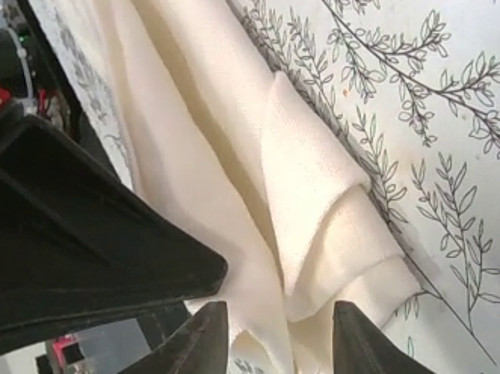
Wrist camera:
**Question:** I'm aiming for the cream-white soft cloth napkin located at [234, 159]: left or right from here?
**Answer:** left

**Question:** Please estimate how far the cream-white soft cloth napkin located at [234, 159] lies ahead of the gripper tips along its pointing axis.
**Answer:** 9.1cm

